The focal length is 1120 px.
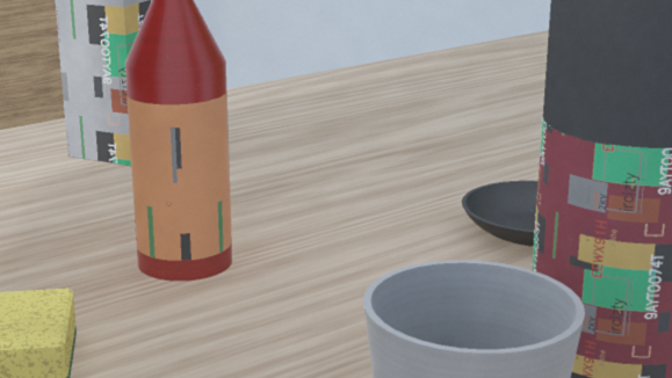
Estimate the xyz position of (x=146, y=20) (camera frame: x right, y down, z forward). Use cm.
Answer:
(-11.9, -10.6, 70.0)

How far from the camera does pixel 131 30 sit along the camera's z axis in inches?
36.71

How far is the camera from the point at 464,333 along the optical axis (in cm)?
49.6

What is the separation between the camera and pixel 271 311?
692mm

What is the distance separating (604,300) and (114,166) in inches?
21.71

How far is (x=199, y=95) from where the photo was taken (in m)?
0.70

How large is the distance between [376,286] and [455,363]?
6.3cm

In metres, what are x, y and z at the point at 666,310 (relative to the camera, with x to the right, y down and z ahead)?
(0.151, 0.055, 0.517)

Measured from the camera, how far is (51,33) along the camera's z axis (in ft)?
9.42

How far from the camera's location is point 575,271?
1.719 ft

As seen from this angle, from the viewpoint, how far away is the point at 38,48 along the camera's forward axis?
2859mm

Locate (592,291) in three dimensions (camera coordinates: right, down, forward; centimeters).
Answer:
(11.8, 4.7, 52.1)

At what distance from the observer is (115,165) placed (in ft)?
3.18

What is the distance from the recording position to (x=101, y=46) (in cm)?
93.9
